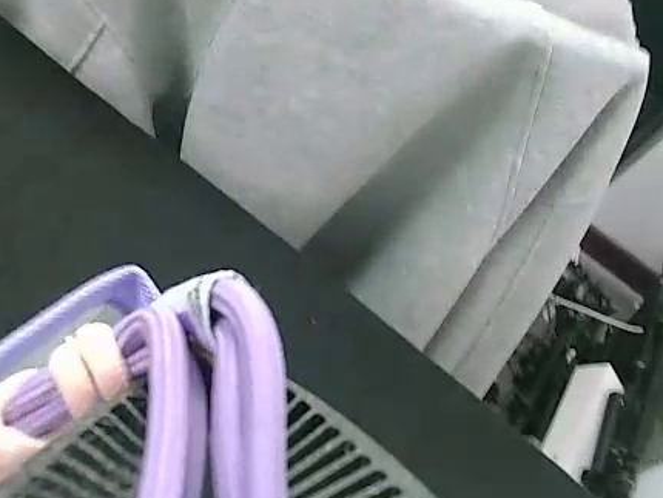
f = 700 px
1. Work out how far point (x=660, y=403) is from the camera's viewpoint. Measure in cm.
135.3 centimeters.
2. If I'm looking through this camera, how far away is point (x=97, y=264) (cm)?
Roughly 44.0 centimeters.
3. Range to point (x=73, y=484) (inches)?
That's 3.5 inches.
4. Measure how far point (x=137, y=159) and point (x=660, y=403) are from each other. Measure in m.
Around 1.177 meters, point to point.
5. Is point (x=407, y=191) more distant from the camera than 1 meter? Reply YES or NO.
NO
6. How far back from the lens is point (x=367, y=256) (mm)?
Roughly 594 millimeters from the viewpoint.
